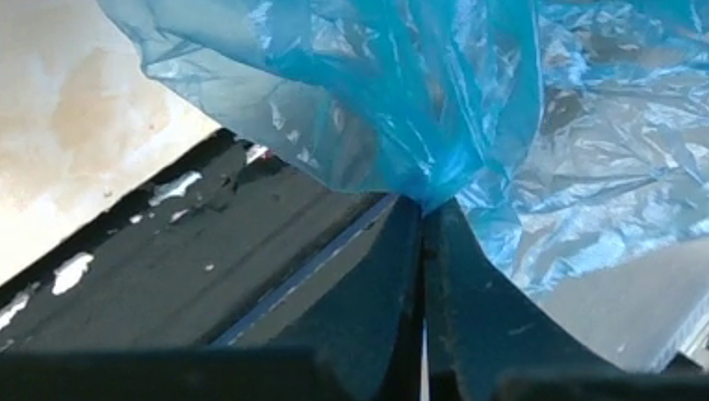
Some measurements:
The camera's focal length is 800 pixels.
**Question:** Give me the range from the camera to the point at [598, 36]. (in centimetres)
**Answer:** 15.0 centimetres

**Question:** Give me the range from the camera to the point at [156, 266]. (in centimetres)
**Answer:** 22.4 centimetres

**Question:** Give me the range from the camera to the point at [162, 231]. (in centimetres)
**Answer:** 21.9 centimetres

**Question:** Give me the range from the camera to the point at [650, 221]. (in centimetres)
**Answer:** 16.3 centimetres

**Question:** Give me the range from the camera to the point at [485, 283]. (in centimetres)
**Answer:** 9.8 centimetres

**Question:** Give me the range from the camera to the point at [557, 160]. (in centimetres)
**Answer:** 14.8 centimetres

